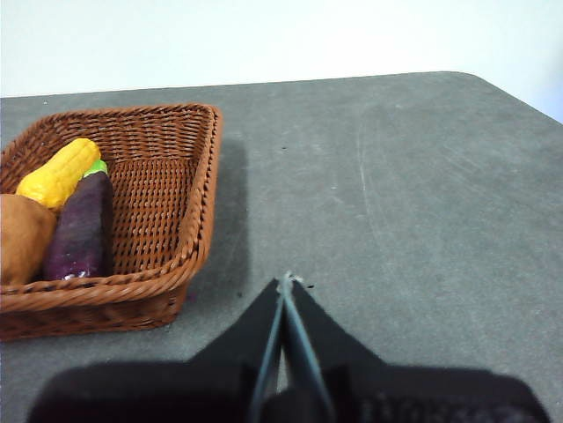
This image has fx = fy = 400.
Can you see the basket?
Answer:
yes
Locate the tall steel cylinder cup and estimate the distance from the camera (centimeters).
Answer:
No tall steel cylinder cup in view, so I can't say.
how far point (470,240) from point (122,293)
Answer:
The actual distance between point (470,240) and point (122,293) is close to 27.1 cm.
